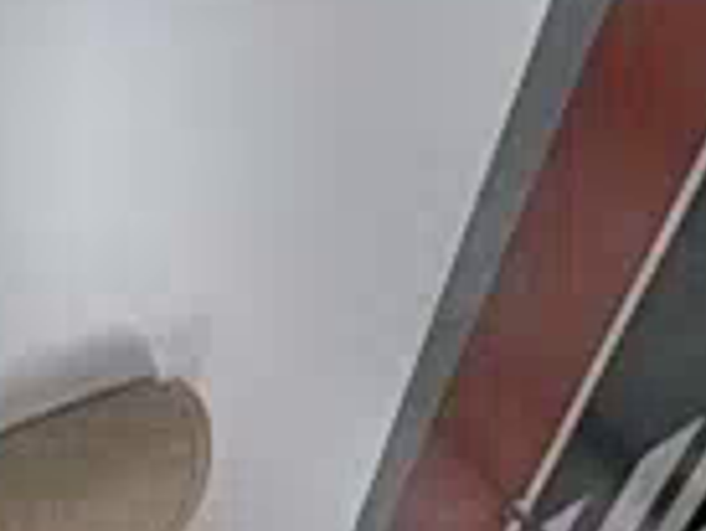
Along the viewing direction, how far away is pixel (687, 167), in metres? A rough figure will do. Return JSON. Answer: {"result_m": 3.04}
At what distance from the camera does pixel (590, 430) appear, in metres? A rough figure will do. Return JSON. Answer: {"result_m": 3.82}
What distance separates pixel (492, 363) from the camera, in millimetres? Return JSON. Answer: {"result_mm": 2883}
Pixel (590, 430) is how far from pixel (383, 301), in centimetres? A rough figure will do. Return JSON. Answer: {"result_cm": 343}
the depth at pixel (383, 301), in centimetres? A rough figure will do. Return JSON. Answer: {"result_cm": 53}
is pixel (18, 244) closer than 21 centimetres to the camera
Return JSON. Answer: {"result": false}
